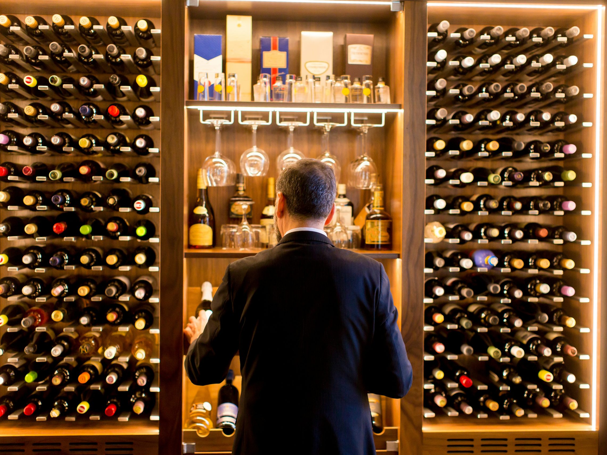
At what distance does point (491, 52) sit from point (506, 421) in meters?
2.16

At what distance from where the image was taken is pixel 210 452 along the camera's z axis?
2147 mm

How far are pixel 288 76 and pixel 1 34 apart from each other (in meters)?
1.59

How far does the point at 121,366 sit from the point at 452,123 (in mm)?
2300

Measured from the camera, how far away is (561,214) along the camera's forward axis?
226cm

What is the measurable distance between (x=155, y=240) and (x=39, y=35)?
1274 millimetres

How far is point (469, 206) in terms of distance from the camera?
2.24 metres

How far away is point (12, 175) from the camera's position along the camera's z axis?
2.22 meters

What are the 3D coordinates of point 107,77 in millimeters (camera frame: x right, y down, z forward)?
(-1229, -944, 2534)

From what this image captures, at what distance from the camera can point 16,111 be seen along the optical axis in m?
2.24

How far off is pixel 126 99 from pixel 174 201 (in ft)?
2.62

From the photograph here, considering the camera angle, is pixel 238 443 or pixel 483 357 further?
pixel 483 357

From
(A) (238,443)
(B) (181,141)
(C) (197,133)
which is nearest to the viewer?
(A) (238,443)

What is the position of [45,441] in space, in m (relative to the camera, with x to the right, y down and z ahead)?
(-1.36, 1.13, 2.14)

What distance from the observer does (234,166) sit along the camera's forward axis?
7.93 ft

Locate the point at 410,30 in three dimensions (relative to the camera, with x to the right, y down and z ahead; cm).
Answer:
(57, -106, 212)

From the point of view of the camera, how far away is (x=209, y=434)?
215 cm

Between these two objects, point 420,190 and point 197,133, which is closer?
point 420,190

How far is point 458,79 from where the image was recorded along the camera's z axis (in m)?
2.45

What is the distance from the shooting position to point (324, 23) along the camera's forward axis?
8.33ft

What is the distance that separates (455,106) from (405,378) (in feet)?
5.75

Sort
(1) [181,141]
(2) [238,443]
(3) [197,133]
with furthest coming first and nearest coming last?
(3) [197,133]
(1) [181,141]
(2) [238,443]
